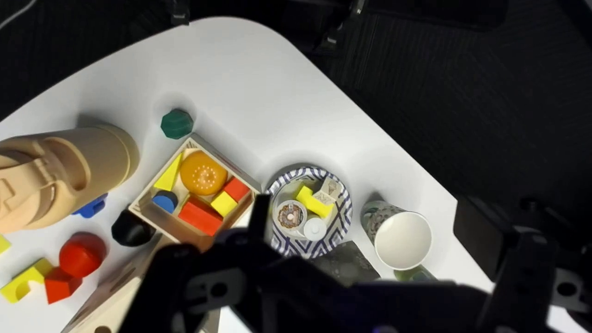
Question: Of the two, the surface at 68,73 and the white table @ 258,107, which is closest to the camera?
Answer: the white table @ 258,107

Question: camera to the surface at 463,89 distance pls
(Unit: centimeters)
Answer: 144.3cm

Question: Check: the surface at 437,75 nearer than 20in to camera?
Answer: no

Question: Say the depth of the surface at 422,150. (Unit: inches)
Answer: 57.9in

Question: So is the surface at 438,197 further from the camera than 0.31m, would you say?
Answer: yes

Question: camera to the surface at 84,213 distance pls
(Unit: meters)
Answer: 0.473m

